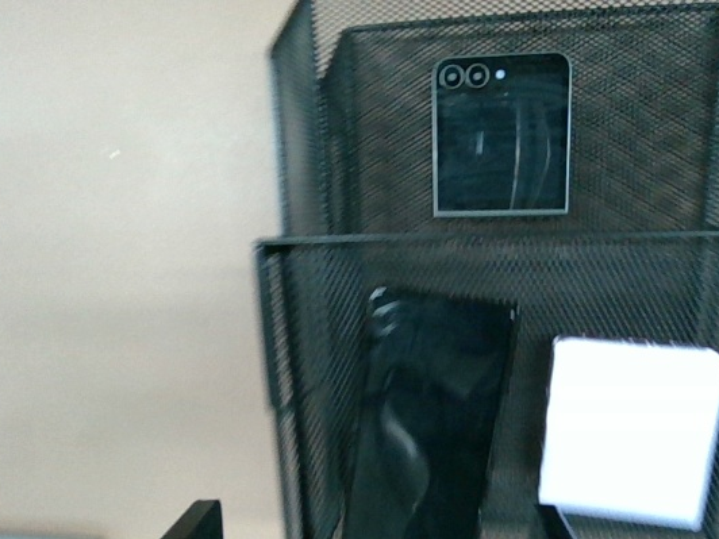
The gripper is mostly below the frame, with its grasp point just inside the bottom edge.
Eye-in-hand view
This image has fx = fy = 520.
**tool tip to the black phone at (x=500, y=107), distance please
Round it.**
8 in

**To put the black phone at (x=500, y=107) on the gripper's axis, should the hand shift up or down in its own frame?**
up

